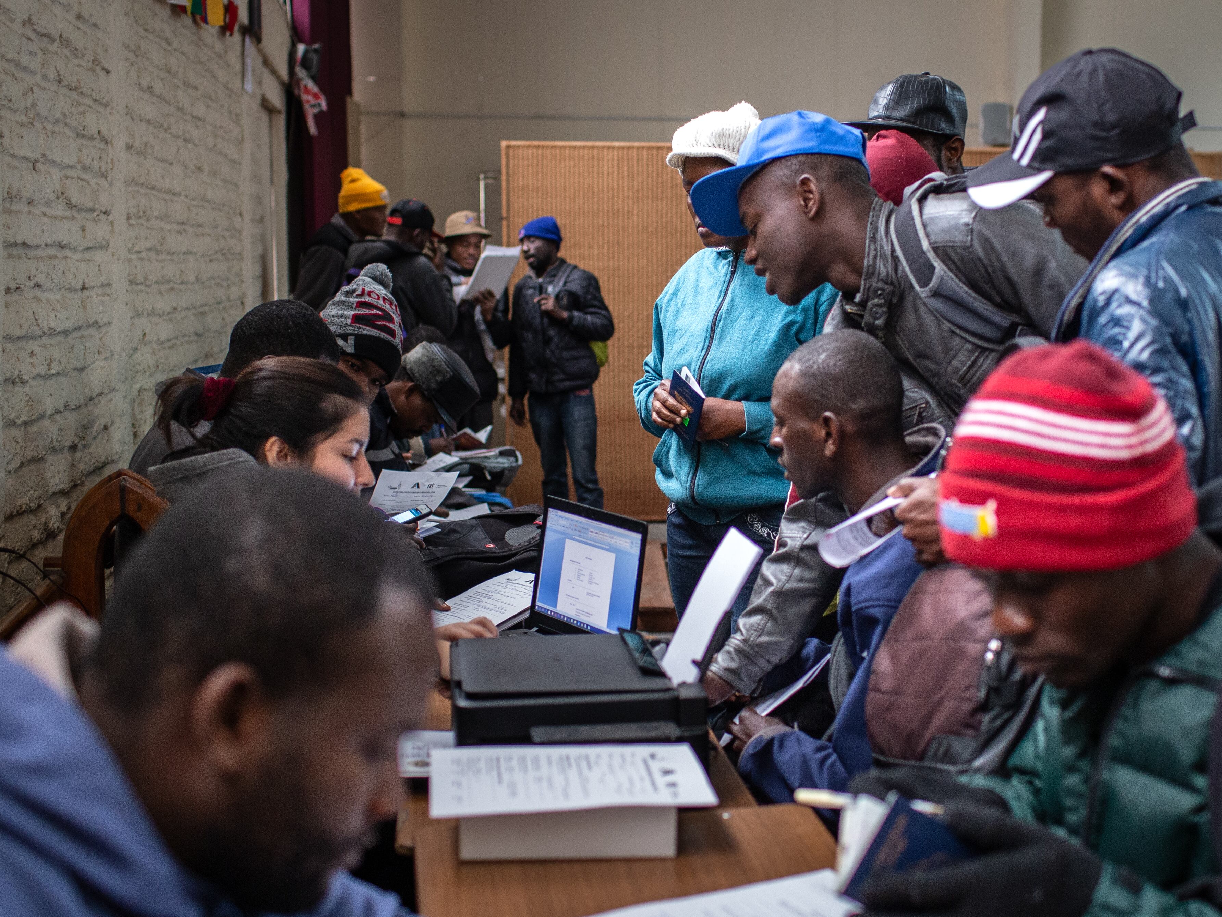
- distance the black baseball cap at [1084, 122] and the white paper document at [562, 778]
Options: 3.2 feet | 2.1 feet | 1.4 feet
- 3.2 feet
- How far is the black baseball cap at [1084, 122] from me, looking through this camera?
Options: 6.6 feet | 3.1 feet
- 6.6 feet
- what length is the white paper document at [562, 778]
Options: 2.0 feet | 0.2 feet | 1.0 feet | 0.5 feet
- 1.0 feet
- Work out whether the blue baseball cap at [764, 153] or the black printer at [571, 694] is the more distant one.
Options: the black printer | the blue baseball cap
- the blue baseball cap
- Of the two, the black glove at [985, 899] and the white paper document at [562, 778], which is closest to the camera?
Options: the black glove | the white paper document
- the black glove
